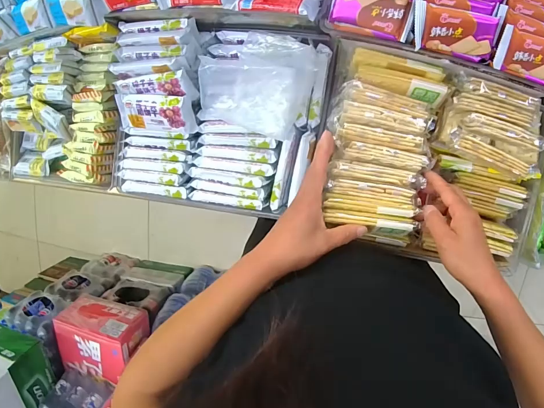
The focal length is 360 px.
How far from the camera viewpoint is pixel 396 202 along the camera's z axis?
38.2 cm

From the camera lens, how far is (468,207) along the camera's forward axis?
1.095ft

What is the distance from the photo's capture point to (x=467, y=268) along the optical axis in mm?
312

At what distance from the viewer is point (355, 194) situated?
391mm

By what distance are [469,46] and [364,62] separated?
11.9 centimetres

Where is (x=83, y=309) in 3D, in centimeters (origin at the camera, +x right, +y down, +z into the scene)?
(-61.4, 29.6, 97.0)

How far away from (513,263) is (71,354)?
1.17m

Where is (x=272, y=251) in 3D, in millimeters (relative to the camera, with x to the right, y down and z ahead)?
(1, 48, 365)

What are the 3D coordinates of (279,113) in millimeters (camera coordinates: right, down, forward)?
(6, -106, 409)

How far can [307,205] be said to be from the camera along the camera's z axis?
0.38 meters

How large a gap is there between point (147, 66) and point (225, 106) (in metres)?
0.13

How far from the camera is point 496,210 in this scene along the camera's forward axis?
1.324ft

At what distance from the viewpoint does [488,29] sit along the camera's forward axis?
273 millimetres

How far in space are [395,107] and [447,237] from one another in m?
0.16

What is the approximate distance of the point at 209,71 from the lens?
0.39 meters

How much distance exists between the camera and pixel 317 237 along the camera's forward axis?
371mm
